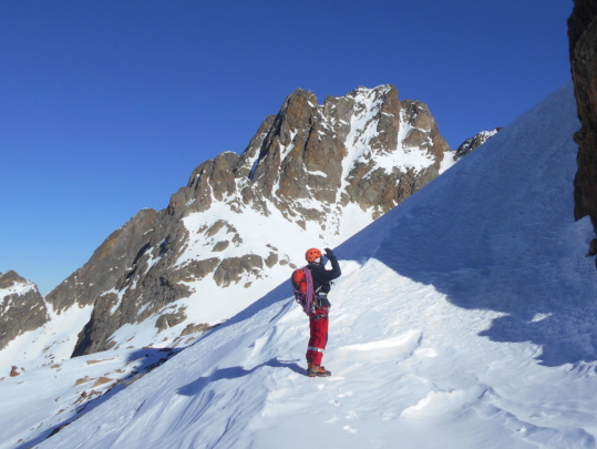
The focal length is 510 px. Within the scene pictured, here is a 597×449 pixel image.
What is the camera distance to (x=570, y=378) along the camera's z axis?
7329mm

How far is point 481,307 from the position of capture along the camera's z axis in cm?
1278

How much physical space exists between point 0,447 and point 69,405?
341 centimetres

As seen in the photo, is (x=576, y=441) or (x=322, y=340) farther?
(x=322, y=340)

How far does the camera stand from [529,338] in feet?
32.7

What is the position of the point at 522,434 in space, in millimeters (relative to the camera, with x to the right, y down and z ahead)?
(2584, 2398, 5858)

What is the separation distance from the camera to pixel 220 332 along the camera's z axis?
1977cm

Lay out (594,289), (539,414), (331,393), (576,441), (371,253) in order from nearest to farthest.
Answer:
(576,441)
(539,414)
(331,393)
(594,289)
(371,253)

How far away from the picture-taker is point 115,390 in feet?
72.6

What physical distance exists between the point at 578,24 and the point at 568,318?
35.0 feet

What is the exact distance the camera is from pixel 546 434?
567 centimetres

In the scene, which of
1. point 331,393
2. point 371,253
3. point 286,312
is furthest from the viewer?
point 371,253

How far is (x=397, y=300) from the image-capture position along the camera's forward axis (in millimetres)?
14244

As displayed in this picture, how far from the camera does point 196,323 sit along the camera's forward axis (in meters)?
82.5

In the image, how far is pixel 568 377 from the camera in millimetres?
7419

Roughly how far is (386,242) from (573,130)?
12.0 m

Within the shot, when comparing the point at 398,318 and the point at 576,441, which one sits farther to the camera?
the point at 398,318

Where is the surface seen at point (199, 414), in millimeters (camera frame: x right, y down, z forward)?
(-1832, 3566, 10173)

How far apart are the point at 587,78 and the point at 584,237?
4874 millimetres

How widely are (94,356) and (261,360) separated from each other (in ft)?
86.3

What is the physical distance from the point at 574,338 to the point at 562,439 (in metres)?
4.62

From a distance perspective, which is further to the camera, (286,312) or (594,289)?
(286,312)

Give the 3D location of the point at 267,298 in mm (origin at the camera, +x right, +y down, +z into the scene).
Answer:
(-1307, 3239, 23108)
